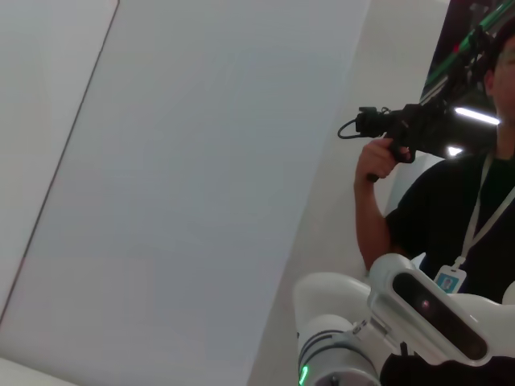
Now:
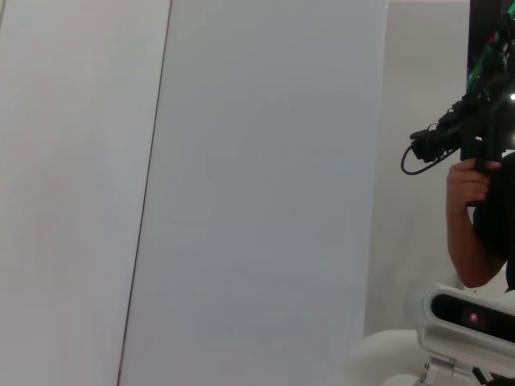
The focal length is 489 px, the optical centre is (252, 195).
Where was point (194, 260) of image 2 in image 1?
[116, 184]
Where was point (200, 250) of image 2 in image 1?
[126, 175]
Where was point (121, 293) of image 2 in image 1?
[28, 200]
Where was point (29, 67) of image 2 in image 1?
out of view
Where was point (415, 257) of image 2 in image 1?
[333, 234]
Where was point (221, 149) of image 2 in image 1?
[172, 74]
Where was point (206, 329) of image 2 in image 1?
[114, 257]
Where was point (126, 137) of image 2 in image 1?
[69, 30]
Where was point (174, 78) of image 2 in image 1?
out of view
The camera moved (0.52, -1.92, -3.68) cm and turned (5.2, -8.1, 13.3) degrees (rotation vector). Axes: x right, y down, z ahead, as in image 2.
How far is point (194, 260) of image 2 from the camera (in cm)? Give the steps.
Match in image 1: (116, 184)
Lens distortion: small
Corrected for the turn = (116, 184) rotated by (-5.2, 8.1, -13.3) degrees = (193, 251)
Disparity in y = 251 - 260 = -9 px, too small to triangulate
Depth by eye ≈ 79.5 cm
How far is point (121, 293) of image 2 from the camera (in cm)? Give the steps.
Match in image 1: (28, 200)
Lens distortion: small
Corrected for the turn = (28, 200) rotated by (-5.2, 8.1, -13.3) degrees = (117, 284)
Disparity in y = 284 - 293 = -9 px, too small to triangulate
Depth by eye ≈ 76.9 cm
